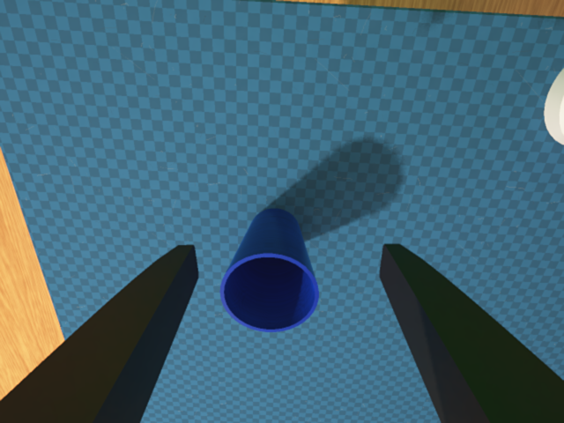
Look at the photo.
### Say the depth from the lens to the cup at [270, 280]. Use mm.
298 mm

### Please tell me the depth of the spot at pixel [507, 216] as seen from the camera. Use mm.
317 mm

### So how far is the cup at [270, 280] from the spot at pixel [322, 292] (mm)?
91 mm

